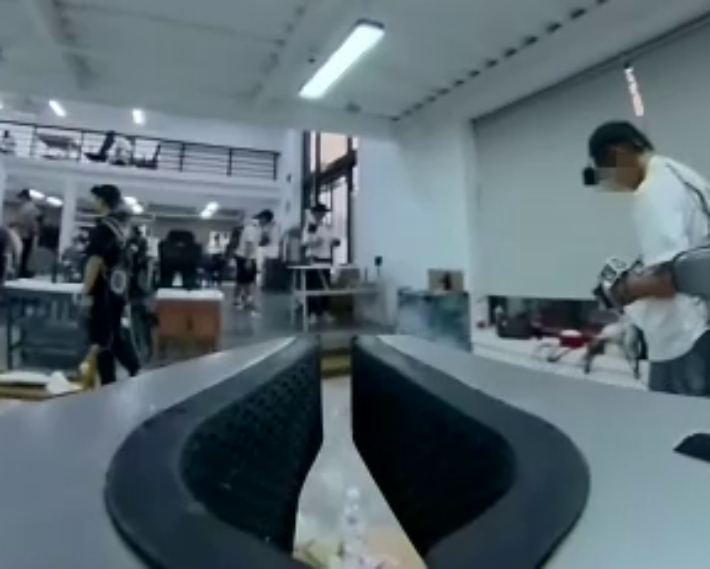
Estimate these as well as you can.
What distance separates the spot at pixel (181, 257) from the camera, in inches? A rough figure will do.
About 157 in from the camera.
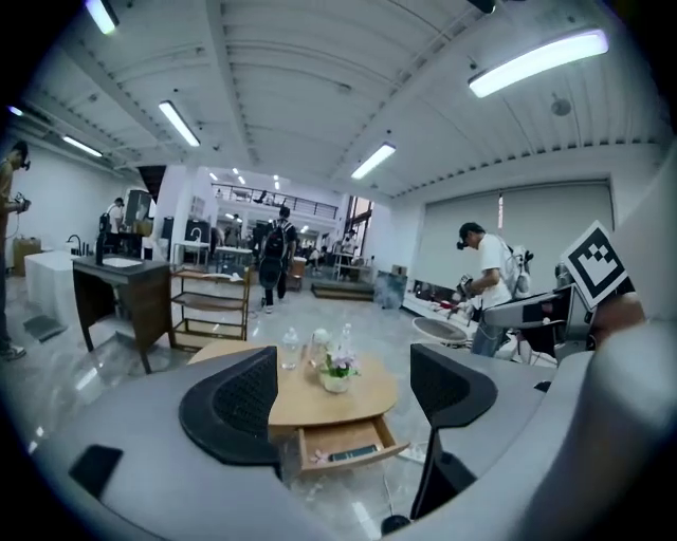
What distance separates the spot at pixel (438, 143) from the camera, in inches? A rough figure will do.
About 69 in from the camera.
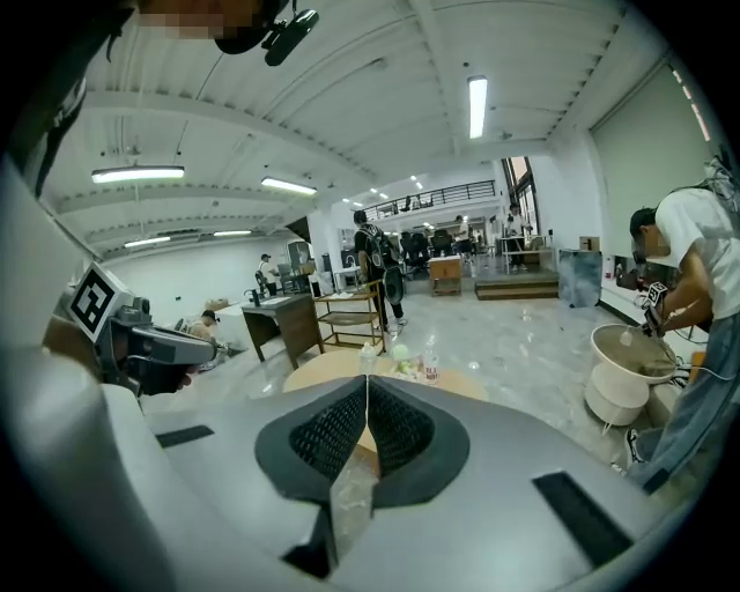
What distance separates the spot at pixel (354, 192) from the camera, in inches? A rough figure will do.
About 156 in from the camera.
